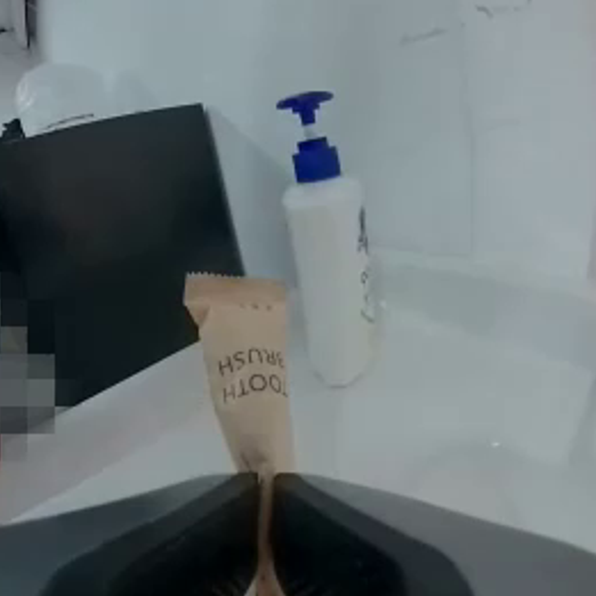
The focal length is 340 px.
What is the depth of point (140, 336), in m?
0.564
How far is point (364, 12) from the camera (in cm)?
25.7
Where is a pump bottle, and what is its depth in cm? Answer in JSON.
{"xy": [332, 275], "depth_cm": 21.9}
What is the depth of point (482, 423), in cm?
18.5
